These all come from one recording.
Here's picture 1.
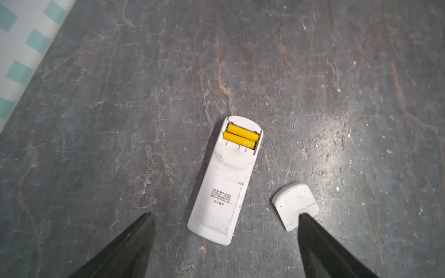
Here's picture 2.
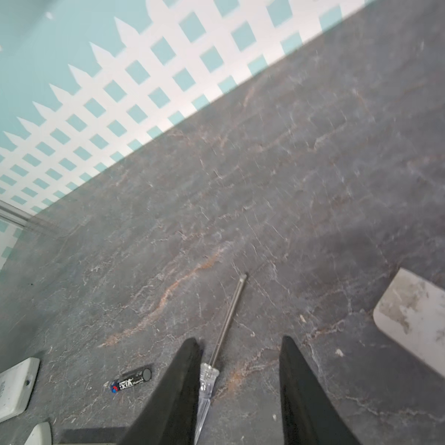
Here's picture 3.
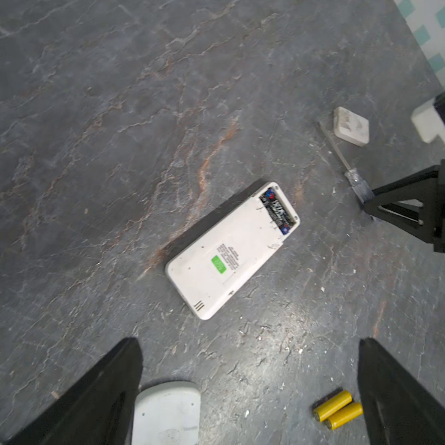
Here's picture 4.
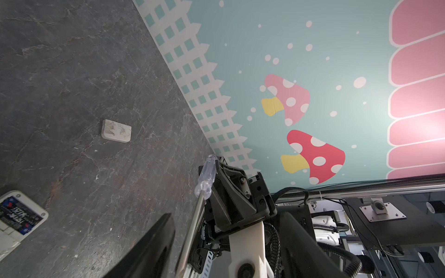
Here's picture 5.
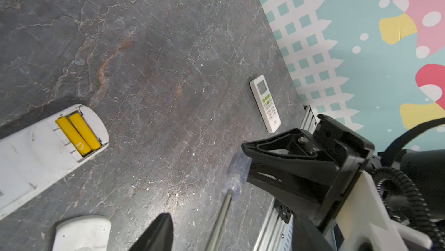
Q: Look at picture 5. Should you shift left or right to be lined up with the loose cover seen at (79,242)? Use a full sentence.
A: To grasp the loose cover seen at (79,242), the jaws have to slide left.
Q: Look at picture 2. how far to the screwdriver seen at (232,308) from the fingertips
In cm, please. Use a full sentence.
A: From the end effector fingertips to the screwdriver seen at (232,308) it is 12.0 cm.
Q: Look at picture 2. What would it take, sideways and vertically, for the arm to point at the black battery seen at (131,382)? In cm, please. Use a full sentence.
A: Getting the TCP in line with the black battery seen at (131,382) takes 9.5 cm to the left and 14.1 cm down.
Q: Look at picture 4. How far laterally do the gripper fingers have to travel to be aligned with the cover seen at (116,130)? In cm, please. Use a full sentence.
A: The off-center distance of the cover seen at (116,130) from the gripper centerline is 22.8 cm to the left.
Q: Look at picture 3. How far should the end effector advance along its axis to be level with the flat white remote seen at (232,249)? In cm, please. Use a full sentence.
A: The approach-axis offset between the TCP and the flat white remote seen at (232,249) is 13.1 cm.
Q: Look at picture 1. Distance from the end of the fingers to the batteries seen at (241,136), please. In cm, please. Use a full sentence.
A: From the fingertips, the distance to the batteries seen at (241,136) comes to 12.7 cm.
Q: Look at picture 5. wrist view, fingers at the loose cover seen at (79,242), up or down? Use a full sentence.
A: For pointing at the loose cover seen at (79,242), the required shift in the wrist image is down.
